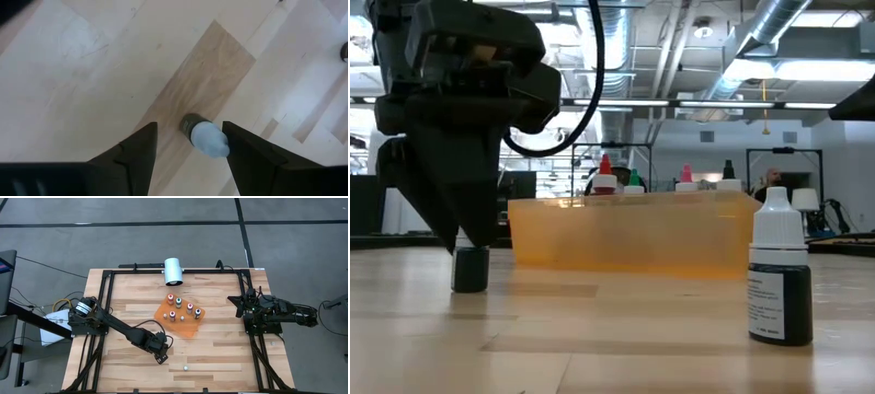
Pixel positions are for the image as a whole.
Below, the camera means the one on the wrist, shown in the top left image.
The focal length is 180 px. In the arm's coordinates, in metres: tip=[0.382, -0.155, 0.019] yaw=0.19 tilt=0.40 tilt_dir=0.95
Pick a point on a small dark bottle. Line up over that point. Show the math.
Small dark bottle: at (204, 138)
Going straight down, the gripper lands at: (191, 130)
Offset right in the picture ≈ 0.003 m
Offset up in the picture ≈ -0.002 m
Picture right, in the arm's axes = (cos(yaw), sin(yaw)) = (cos(0.19), sin(0.19)) = (0.982, 0.189)
Picture up, in the arm's axes = (-sin(yaw), cos(yaw)) = (-0.189, 0.982)
Move = offset right · picture right + offset up · picture up = 0.003 · (0.982, 0.189) + (-0.002) · (-0.189, 0.982) = (0.003, -0.001) m
Goal = tip + move = (0.382, -0.155) + (0.003, -0.001) = (0.385, -0.156) m
Distance to move = √(0.003² + (-0.001)²) = 0.003 m
Lined up to begin with (within 0.02 m)? 0.003 < 0.02, so yes
